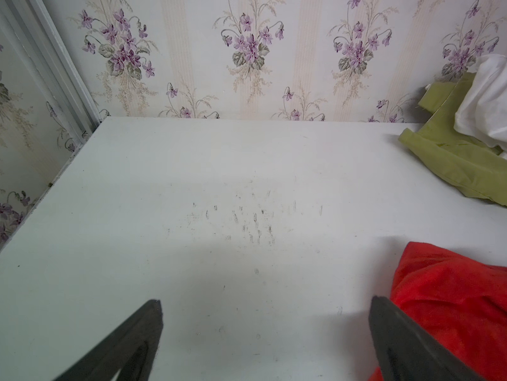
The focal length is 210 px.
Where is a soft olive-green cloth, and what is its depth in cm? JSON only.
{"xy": [458, 157], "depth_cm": 33.2}
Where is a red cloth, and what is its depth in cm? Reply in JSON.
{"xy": [498, 314], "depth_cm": 16.6}
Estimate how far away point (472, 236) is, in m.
0.286
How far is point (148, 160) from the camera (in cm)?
34.3
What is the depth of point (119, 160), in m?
0.341
